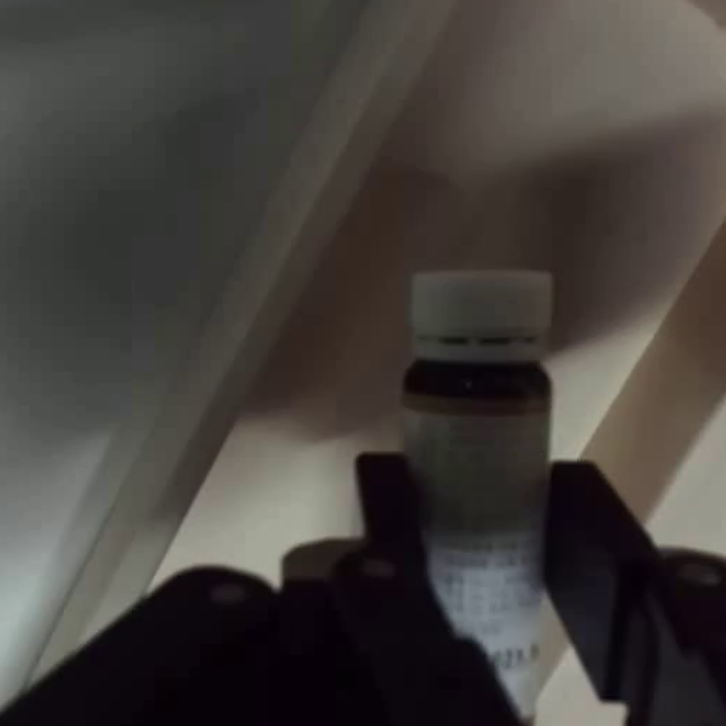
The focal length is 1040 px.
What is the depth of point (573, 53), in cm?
18.5
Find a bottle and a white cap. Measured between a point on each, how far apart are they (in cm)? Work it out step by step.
Bottle: at (477, 379), depth ~ 15.5 cm
White cap: at (477, 308), depth ~ 15.4 cm
Difference across the image ~ 1.0 cm
Depth difference = 15.5 - 15.4 = 0.1 cm
Straight-line distance = sqrt(difference across the image**2 + depth difference**2) = sqrt(1.0**2 + 0.1**2) = 1.0 cm
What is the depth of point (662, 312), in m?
0.21
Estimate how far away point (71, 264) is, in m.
0.18
